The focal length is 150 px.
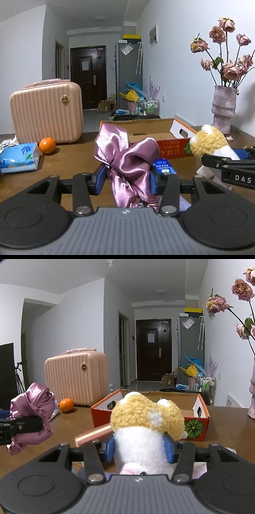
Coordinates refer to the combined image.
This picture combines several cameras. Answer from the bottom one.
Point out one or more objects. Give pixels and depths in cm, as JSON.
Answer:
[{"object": "brown wooden table", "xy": [237, 435], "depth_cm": 32.2}, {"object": "dark door", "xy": [153, 349], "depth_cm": 469.6}, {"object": "orange", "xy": [66, 405], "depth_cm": 56.1}, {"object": "suitcase", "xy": [76, 378], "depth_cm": 59.8}, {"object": "cardboard box", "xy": [202, 422], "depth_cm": 31.3}]

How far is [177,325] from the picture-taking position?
425.1cm

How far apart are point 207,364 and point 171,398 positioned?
2.27m

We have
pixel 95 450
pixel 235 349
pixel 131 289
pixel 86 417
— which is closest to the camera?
pixel 95 450

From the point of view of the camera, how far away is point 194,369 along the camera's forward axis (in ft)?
7.97

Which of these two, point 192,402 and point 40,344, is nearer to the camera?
point 192,402

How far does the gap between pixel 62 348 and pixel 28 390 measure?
11.097 ft

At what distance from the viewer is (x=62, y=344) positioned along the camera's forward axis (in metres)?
3.10

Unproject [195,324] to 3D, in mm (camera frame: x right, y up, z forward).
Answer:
(1351, 1301, 2574)

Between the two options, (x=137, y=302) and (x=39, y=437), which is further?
(x=137, y=302)

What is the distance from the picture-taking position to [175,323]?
13.941 ft

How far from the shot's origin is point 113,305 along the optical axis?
304.5 centimetres

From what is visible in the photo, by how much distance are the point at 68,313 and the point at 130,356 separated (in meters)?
2.16

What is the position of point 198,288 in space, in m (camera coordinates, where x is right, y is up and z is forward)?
(1.530, 2.288, 2.471)

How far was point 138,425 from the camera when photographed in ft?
0.40

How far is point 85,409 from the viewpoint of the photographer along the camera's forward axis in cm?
60.7

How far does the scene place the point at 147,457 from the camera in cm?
10.0

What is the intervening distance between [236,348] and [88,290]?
3.03m
